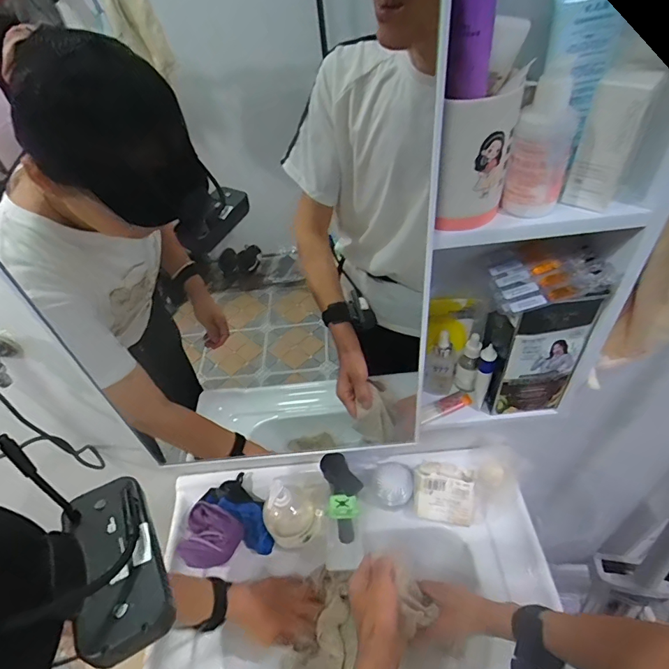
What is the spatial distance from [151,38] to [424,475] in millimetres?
1783

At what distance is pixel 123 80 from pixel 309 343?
171.2 centimetres

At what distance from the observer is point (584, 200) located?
1.196ft

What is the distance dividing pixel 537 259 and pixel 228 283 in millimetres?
2179

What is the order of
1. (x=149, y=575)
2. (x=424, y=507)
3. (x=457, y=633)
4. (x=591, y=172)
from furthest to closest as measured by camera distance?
(x=424, y=507), (x=457, y=633), (x=591, y=172), (x=149, y=575)

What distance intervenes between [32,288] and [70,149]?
7.78 inches

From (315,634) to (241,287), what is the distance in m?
1.91

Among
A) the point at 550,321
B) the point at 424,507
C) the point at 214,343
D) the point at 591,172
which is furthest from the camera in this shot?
the point at 214,343

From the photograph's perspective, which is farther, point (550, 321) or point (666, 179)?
point (550, 321)

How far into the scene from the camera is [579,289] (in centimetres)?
40.3

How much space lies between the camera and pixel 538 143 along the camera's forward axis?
1.048ft

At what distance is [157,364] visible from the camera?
109.3 centimetres

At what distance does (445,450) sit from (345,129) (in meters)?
0.57

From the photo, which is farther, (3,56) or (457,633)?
(457,633)

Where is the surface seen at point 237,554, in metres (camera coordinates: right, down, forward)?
(-0.163, 0.370, 0.738)

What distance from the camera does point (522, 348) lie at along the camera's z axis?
18.58 inches

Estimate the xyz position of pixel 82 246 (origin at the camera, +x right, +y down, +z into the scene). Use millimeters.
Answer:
(-366, -128, 635)

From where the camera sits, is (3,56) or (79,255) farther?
(79,255)

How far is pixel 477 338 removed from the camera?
540 mm

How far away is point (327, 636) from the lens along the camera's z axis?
680mm

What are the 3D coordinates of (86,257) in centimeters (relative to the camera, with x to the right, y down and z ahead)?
(-36.5, -11.3, 64.4)

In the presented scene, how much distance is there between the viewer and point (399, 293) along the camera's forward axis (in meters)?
0.84

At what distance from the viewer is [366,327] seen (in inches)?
30.60
